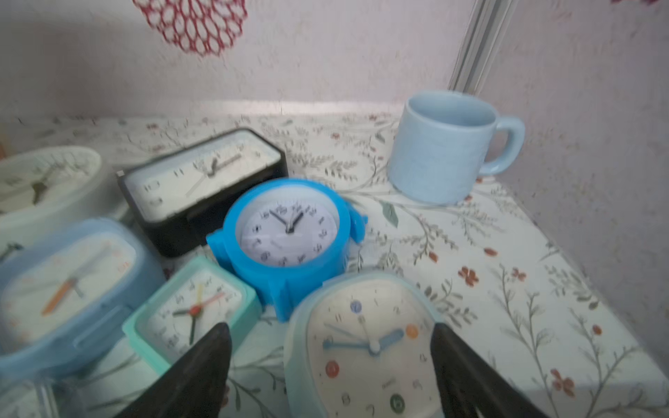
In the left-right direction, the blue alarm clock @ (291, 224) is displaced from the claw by 3.7 cm to the left.
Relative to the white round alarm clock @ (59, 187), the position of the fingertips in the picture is lower.
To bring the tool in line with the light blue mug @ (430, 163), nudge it right.
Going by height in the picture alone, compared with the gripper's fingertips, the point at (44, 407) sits lower.
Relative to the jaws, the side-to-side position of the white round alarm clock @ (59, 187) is 24.9 cm to the left.
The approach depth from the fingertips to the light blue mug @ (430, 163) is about 16.8 cm.
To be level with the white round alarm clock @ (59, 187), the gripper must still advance 13.2 cm.
